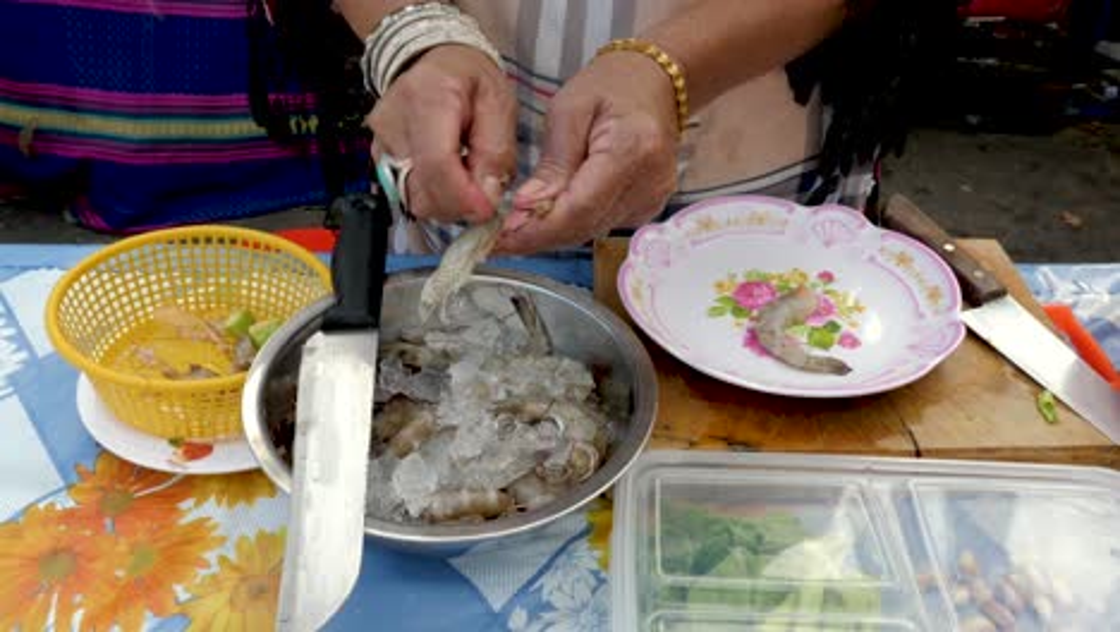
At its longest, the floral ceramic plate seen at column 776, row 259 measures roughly 24 centimetres.
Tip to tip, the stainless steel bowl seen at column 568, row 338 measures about 25 centimetres.
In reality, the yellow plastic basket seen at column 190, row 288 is 17 centimetres wide.
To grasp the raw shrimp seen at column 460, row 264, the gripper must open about 2 centimetres.
